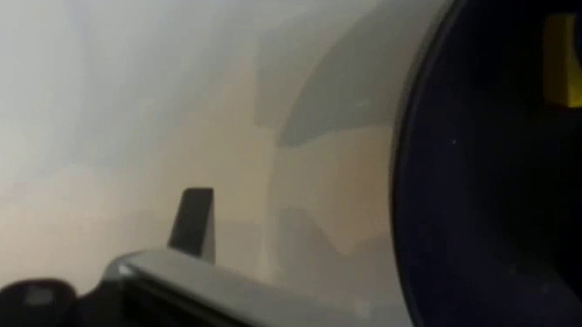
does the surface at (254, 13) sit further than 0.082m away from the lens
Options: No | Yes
Yes
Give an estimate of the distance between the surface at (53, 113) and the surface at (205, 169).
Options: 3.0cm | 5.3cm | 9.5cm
5.3cm
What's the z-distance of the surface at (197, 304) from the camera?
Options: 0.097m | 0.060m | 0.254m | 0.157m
0.097m
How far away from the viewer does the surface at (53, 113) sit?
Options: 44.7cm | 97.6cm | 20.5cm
20.5cm
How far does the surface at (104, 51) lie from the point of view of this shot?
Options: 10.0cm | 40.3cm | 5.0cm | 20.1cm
20.1cm
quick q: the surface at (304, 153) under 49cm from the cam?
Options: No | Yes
Yes
